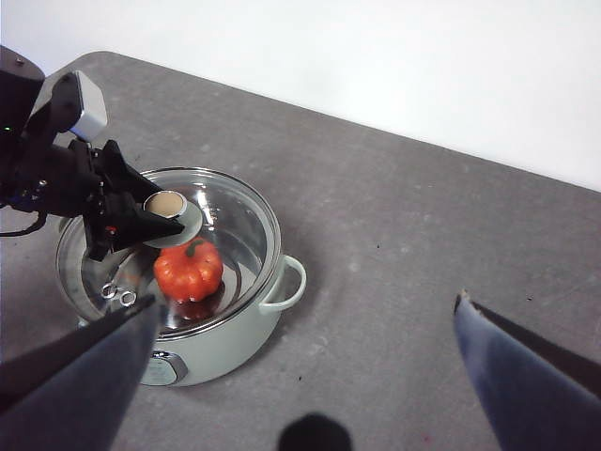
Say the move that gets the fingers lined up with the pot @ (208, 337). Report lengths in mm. 99 mm left / 186 mm down
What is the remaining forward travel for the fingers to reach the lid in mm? 411 mm
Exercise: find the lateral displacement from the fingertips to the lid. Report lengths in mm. 89 mm left
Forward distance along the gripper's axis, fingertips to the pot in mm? 237 mm
